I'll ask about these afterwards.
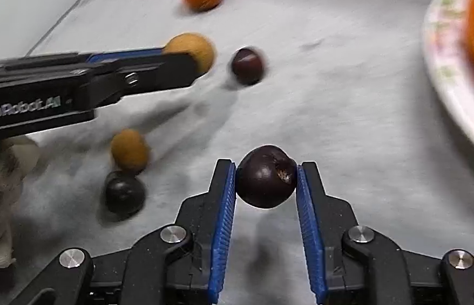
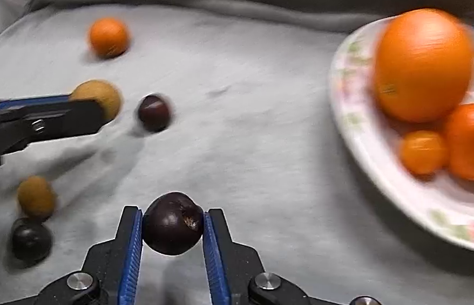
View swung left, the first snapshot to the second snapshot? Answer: No
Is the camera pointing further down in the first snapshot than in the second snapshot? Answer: Yes
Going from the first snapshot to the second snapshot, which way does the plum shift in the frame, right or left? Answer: Left
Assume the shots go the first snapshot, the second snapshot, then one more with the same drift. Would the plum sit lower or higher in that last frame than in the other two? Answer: Lower
